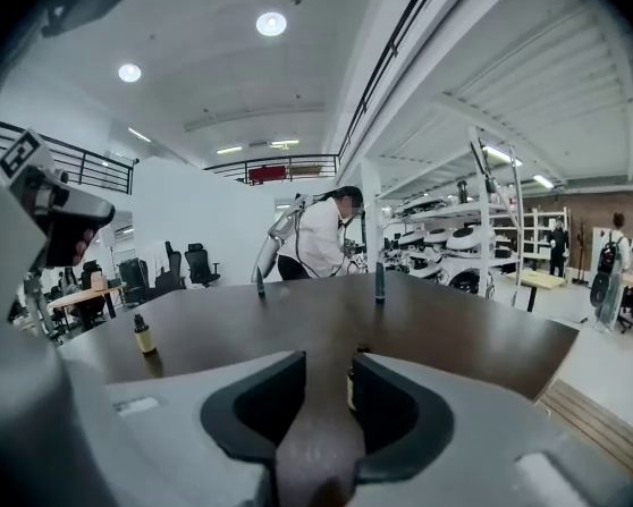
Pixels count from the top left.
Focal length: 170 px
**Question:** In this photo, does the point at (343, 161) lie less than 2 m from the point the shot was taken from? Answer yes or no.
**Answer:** no

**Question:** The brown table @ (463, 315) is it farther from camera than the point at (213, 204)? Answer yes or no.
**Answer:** no

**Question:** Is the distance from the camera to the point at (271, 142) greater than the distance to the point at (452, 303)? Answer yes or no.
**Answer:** yes

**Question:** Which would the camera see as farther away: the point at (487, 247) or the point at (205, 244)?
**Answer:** the point at (205, 244)

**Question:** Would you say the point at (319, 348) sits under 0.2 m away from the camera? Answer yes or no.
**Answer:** no

